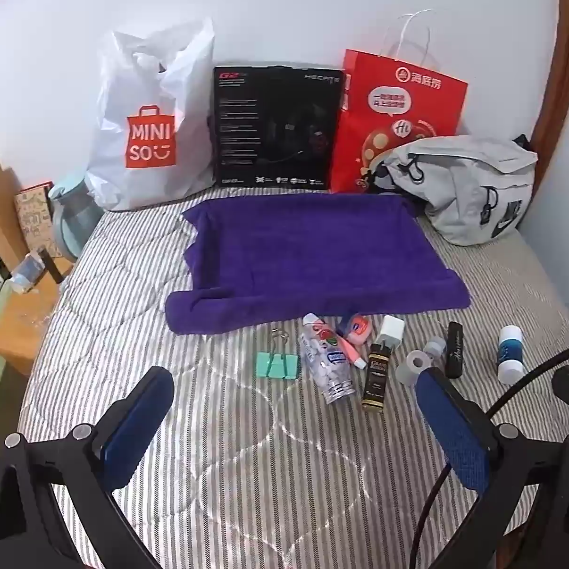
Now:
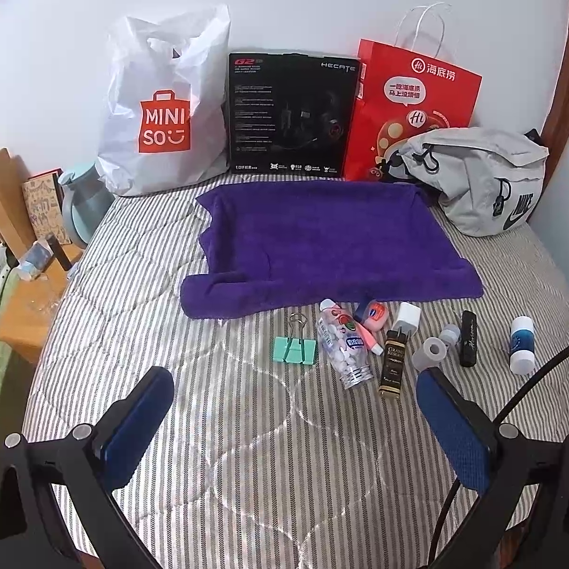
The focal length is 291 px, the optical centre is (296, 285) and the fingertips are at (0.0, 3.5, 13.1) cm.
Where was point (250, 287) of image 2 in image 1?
[234, 303]
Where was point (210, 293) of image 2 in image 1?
[194, 309]
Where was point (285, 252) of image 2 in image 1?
[269, 267]
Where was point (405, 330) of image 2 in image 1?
[389, 344]
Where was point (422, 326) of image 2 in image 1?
[406, 339]
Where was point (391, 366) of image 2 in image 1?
[374, 380]
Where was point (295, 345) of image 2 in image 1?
[278, 360]
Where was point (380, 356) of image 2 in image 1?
[363, 370]
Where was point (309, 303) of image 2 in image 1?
[292, 318]
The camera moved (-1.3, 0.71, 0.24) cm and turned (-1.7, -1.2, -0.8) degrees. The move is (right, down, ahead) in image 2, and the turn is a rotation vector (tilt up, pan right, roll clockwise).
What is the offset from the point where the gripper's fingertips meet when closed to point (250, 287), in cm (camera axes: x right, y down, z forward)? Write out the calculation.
In image 1: (234, 303)
Lens distortion: too large to triangulate
Depth ≈ 30.5 cm
Right of the camera = (x − centre x) × depth / focal length = (250 − 296) × 30.5 / 291 = -4.8 cm
Down from the camera = (y − centre y) × depth / focal length = (287 − 285) × 30.5 / 291 = 0.2 cm
Offset = (right, down, depth) − fingertips = (-4.8, 0.2, 30.5) − (0.0, 3.5, 13.1) = (-4.8, -3.3, 17.4) cm
Between the fingers? no
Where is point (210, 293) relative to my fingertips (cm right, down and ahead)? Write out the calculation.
In image 1: (194, 309)
Lens distortion: too large to triangulate
Depth ≈ 29.6 cm
Right of the camera ≈ -9.1 cm
Down from the camera ≈ 0.8 cm
Offset = (right, down, depth) − fingertips = (-9.1, 0.8, 29.6) − (0.0, 3.5, 13.1) = (-9.1, -2.7, 16.5) cm
Between the fingers? no
